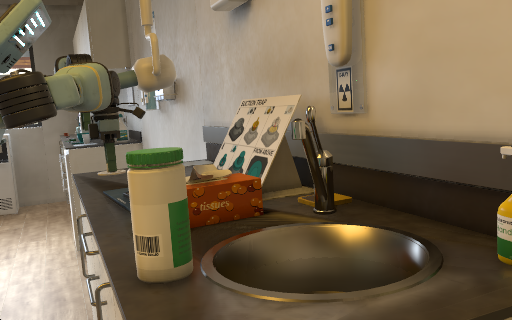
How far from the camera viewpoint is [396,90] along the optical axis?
1010mm

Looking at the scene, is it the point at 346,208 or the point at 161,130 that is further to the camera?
the point at 161,130

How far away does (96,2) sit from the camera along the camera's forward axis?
3938mm

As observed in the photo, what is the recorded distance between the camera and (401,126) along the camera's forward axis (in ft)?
3.306

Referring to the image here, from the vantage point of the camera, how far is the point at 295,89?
4.664 feet

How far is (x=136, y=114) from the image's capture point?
122.0cm

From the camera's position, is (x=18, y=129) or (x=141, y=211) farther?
(x=18, y=129)

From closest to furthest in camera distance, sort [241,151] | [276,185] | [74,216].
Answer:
1. [276,185]
2. [241,151]
3. [74,216]

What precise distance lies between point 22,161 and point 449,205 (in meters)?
6.366

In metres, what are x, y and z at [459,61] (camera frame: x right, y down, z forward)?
(0.362, -0.175, 0.848)

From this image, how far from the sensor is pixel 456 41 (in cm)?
84.9

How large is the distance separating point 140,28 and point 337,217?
115.66 inches

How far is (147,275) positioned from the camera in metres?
0.690

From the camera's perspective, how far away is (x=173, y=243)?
686 millimetres

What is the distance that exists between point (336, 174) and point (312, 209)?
182mm

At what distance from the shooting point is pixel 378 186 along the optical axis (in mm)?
1083

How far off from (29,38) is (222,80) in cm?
79.7

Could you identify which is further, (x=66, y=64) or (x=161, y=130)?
(x=161, y=130)

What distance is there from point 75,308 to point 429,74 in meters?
2.633

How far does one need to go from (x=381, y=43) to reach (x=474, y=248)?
19.31 inches

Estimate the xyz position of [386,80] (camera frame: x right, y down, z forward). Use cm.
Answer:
(28.3, -17.3, 103.6)

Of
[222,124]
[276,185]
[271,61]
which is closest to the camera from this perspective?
[276,185]

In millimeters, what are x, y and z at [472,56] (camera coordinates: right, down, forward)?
(373, -178, 821)
